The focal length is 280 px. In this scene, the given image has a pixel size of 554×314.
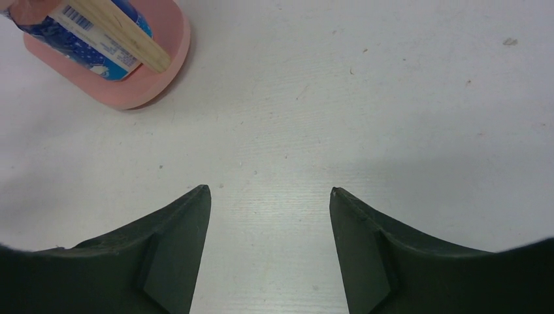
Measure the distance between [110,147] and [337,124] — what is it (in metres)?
0.32

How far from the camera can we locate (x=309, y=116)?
0.31 meters

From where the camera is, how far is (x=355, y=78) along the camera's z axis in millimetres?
307

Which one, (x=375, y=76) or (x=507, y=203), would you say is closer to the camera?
(x=507, y=203)

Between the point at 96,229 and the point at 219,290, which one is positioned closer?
the point at 219,290

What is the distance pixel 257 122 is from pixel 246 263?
0.509ft

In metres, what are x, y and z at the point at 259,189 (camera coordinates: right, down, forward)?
(-0.016, 0.035, 0.308)

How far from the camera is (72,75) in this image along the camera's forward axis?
0.43 metres

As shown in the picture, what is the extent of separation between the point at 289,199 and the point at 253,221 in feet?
0.15

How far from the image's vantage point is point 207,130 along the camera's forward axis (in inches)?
13.87

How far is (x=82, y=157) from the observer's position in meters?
0.41

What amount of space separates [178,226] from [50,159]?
46.4cm

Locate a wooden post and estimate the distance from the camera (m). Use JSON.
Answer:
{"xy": [121, 33], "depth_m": 0.303}

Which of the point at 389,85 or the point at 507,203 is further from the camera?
the point at 389,85

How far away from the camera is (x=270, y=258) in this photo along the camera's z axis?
11.14 inches

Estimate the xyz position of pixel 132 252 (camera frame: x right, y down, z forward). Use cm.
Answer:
(-3.4, 2.3, 6.8)

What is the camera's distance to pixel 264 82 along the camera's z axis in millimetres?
344

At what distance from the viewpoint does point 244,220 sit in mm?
303
